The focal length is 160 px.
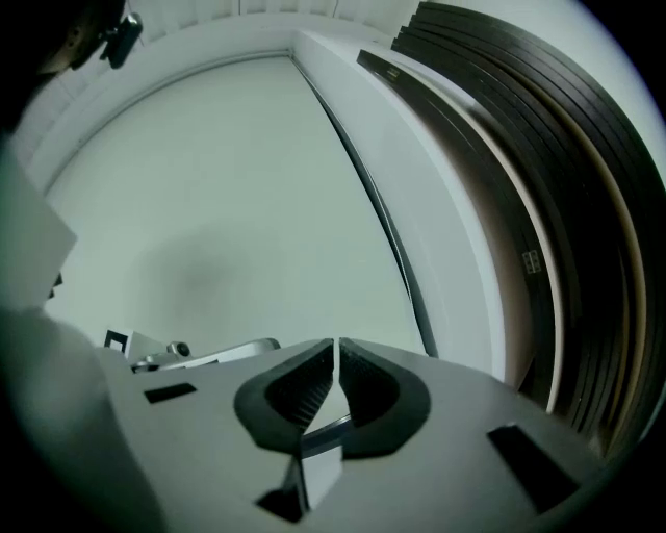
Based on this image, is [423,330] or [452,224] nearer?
[452,224]

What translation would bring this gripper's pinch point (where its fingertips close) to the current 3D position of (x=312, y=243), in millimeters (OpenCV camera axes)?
(-61, -119, 377)

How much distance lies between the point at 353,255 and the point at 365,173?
1.098ft

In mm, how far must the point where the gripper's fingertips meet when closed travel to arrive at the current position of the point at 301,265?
374

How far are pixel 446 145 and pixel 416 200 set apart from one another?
7.34 inches

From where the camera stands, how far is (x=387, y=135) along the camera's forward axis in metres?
0.42

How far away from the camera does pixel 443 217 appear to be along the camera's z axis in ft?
1.24

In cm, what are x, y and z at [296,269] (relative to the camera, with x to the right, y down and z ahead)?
(-11.4, 1.4, 46.0)

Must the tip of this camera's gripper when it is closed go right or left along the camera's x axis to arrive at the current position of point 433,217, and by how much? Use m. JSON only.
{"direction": "right", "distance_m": 0.298}

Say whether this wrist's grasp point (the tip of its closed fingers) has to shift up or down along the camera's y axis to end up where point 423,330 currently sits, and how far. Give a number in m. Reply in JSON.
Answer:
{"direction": "down", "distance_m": 0.219}

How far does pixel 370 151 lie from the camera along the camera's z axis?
51.3 centimetres

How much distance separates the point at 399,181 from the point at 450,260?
301mm

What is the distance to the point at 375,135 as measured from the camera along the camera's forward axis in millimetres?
461

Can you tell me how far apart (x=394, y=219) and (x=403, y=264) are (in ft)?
0.57

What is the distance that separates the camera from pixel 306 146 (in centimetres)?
51.0

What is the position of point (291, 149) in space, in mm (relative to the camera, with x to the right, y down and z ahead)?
(-156, -421, 490)

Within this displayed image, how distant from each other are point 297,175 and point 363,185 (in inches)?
10.04

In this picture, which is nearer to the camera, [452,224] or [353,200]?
[452,224]

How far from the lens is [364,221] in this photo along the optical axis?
54.9cm

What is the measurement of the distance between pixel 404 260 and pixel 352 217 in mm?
254

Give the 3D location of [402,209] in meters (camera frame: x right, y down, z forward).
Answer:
(0.235, -0.189, 0.503)

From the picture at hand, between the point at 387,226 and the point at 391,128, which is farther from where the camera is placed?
the point at 387,226

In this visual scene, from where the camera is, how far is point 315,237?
0.49 meters

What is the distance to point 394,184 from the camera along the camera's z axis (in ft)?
1.60

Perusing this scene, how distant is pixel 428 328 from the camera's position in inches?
21.94
